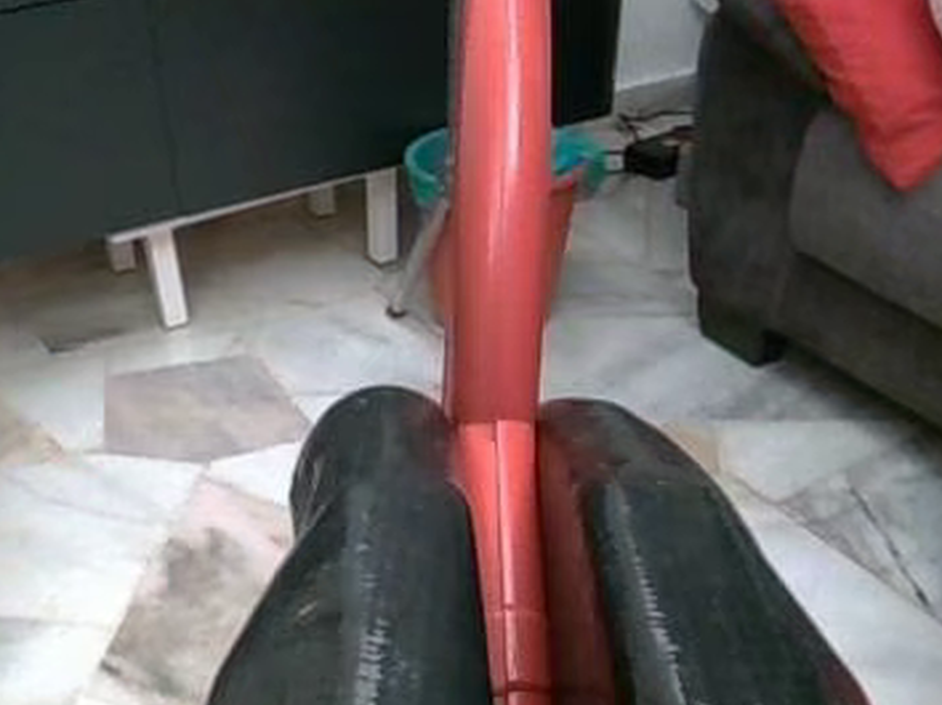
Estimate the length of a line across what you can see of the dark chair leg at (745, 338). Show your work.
True size ≈ 11.8 cm
Opposite edges: (698, 313), (777, 356)
Size in the image = √((777 − 698)² + (356 − 313)²) = 90 px
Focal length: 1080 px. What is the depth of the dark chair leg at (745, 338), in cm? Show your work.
Depth = focal length × true size ÷ size in the image = 1080 × 11.8 ÷ 90 = 141.6 cm
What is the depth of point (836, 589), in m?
1.090
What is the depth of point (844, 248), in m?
1.184
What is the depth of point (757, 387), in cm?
136.3
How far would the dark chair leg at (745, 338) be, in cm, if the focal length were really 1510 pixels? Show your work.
Depth = focal length × true size ÷ size in the image = 1510 × 11.8 ÷ 90 = 198.0 cm
